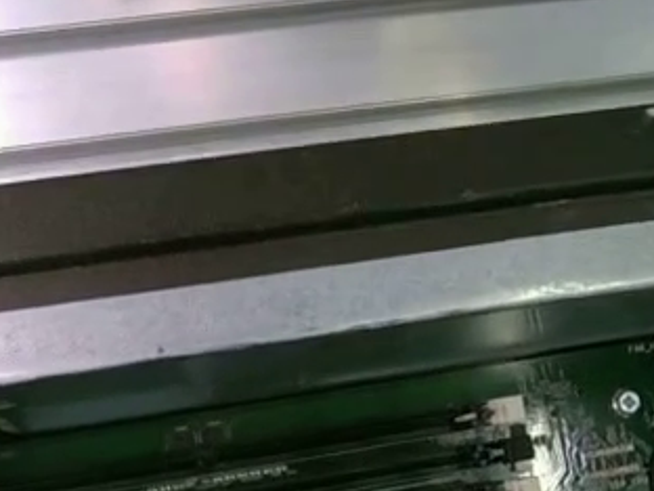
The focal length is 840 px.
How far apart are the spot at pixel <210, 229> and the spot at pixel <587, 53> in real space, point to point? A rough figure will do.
The distance is about 0.24 metres.

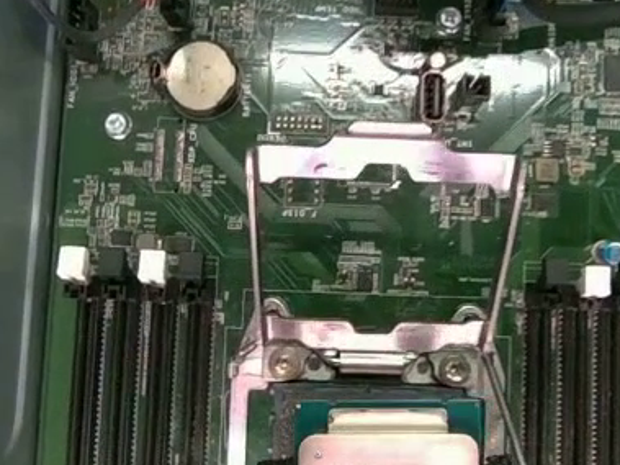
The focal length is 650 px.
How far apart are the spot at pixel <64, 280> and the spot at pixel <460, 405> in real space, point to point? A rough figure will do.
The distance is about 0.11 metres.

